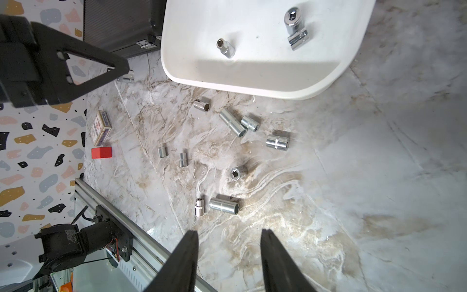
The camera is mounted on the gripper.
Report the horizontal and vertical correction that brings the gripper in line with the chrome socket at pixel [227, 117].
left: 0.6 cm / up: 1.3 cm
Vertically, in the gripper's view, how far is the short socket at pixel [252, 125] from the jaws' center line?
up: 0.9 cm
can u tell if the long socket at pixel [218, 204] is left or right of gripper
left
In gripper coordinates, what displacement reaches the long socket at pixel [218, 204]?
left: 2.1 cm / down: 10.5 cm / forward: 12.9 cm
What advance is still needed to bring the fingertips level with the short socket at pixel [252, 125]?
approx. 15.3 cm
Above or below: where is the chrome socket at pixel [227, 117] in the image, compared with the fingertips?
above
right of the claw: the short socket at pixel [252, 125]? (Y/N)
Y
